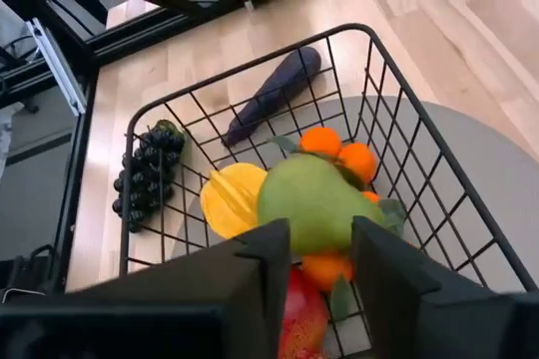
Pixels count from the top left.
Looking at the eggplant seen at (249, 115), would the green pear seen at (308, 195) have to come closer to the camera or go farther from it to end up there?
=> farther
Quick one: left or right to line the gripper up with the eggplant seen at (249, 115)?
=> left
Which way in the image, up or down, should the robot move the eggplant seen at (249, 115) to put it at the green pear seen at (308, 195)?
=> down
